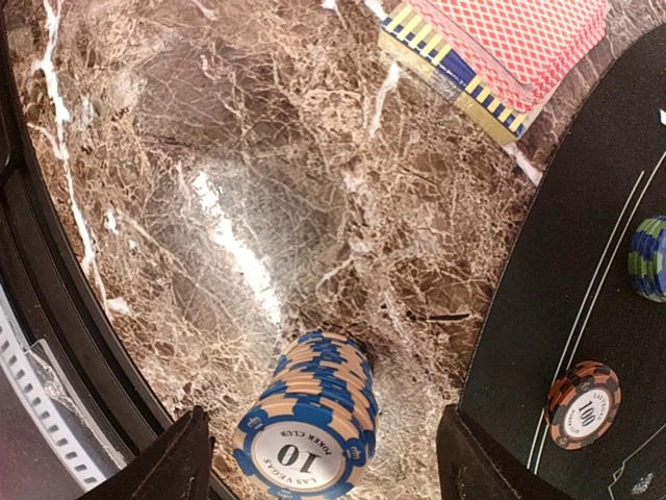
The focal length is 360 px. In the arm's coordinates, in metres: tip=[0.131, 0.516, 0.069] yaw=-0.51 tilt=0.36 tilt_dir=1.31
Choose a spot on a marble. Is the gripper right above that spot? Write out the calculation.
Marble: at (239, 216)
Where the gripper would land: (324, 431)
Error right in the image ≈ -0.040 m
Error up in the image ≈ 0.061 m
Image right, in the arm's axes = (cos(yaw), sin(yaw)) = (cos(-0.51), sin(-0.51)) = (0.873, -0.488)
Image up, in the arm's axes = (-sin(yaw), cos(yaw)) = (0.488, 0.873)
Move = error right × image right + error up × image up = -0.040 × (0.873, -0.488) + 0.061 × (0.488, 0.873) = (-0.005, 0.073) m
New position = tip + move = (0.131, 0.516) + (-0.005, 0.073) = (0.126, 0.589) m
Distance to move = √((-0.005)² + 0.073²) = 0.073 m
Lined up (within 0.02 m)? 0.073 ≥ 0.02, so no
